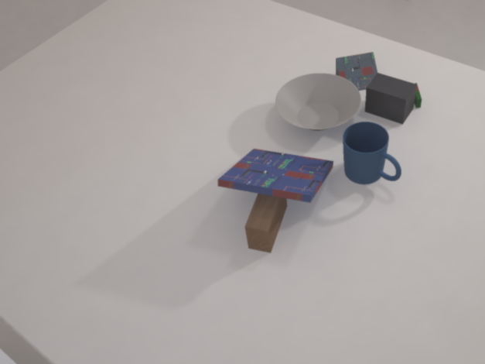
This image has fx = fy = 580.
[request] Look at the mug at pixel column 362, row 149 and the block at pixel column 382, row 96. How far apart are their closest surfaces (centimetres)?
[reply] ~11 centimetres
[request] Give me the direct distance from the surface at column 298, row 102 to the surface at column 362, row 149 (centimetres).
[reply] ~19 centimetres
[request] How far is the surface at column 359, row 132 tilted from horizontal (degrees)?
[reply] ~88°
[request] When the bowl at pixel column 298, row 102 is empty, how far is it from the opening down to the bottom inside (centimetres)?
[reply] ~4 centimetres
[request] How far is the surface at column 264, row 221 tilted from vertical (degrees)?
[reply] ~90°
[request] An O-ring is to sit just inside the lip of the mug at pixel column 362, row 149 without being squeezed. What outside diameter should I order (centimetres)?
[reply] ~8 centimetres
